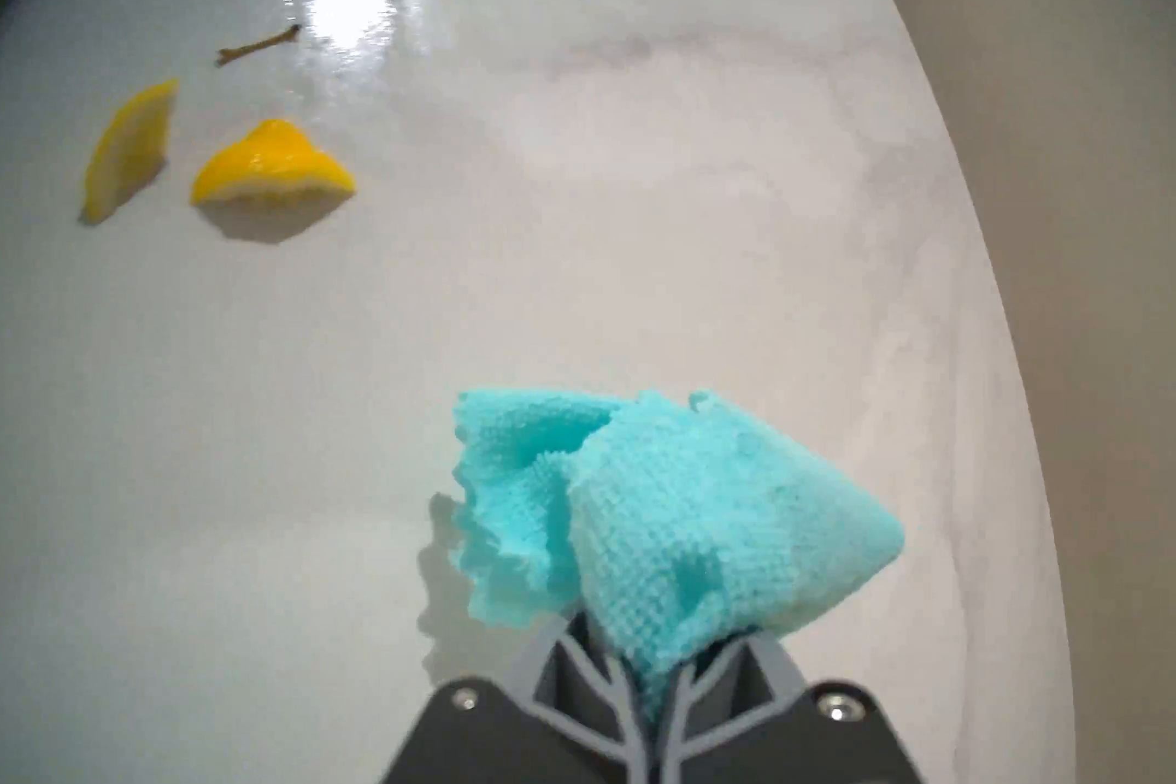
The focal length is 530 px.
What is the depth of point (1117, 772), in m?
0.626
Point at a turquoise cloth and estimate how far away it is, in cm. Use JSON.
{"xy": [652, 516], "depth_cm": 8.8}
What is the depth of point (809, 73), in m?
0.368
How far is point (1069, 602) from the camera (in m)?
0.683
